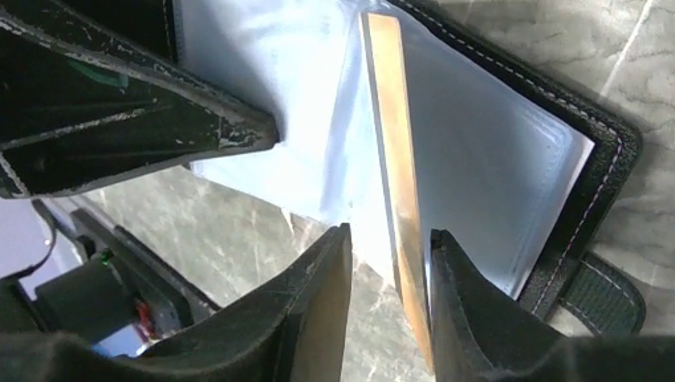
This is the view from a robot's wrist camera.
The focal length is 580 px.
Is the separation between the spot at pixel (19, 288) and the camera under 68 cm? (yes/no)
yes

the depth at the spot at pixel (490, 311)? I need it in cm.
8.7 cm.

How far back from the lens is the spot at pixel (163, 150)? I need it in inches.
Roughly 7.9 in from the viewpoint.

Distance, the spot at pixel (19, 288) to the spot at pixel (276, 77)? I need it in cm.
Around 37.1 cm.

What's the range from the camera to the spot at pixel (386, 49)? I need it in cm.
16.0 cm.

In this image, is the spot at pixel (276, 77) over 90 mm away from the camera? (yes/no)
yes

